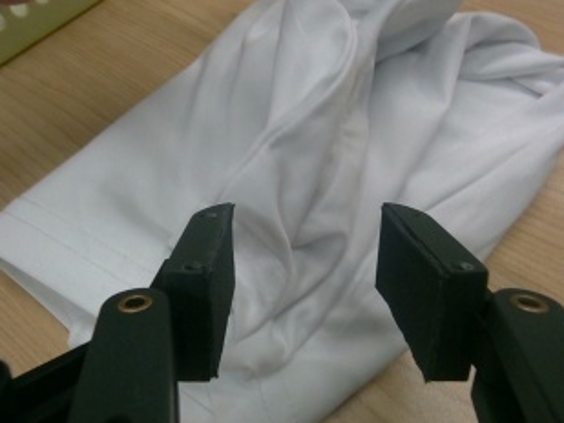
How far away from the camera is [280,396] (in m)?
0.10

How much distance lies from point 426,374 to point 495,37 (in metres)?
0.16

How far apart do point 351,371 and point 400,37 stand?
0.13m

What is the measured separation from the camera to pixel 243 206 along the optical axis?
0.11m

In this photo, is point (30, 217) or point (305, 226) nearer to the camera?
point (305, 226)

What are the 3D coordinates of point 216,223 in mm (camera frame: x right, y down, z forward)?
(-15, 3, 88)

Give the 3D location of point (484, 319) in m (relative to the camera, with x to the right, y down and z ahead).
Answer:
(0.035, 0.019, 0.069)

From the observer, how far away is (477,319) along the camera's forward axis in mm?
70

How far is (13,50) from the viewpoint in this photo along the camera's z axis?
0.759 feet

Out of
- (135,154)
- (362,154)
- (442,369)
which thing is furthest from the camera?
(135,154)

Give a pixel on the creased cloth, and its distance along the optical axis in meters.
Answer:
(345, 110), 0.130 meters

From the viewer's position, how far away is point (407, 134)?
0.15 metres

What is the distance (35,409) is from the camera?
5.8cm

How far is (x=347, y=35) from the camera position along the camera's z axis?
0.13 meters

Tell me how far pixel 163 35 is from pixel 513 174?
19.7 cm

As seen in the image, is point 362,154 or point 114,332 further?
point 362,154

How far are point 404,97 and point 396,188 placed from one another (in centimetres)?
4.4

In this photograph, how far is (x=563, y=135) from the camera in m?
0.15
